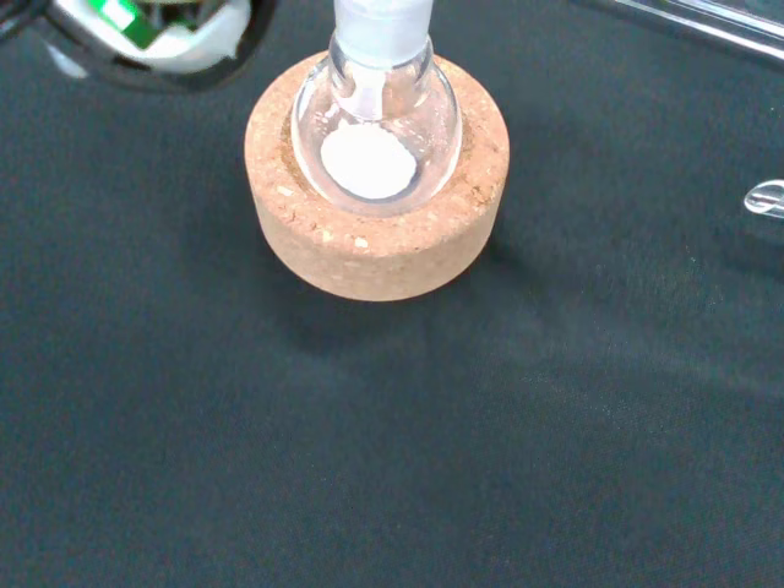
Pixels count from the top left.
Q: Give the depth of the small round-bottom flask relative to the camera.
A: ~20.4 centimetres
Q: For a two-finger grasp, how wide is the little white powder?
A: ~2.5 centimetres
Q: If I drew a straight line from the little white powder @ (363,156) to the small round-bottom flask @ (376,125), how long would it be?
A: ~1.1 centimetres
